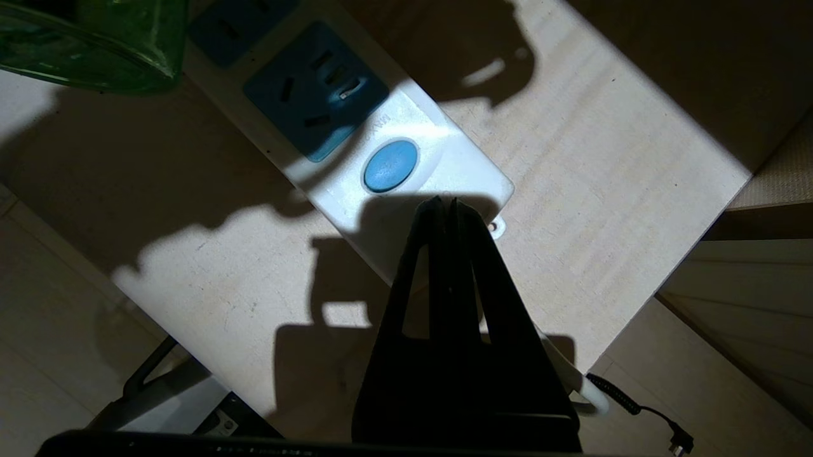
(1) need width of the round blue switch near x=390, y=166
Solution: about 1.4cm
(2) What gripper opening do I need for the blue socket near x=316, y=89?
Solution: about 3.7cm
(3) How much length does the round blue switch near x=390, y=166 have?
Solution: about 2.2cm
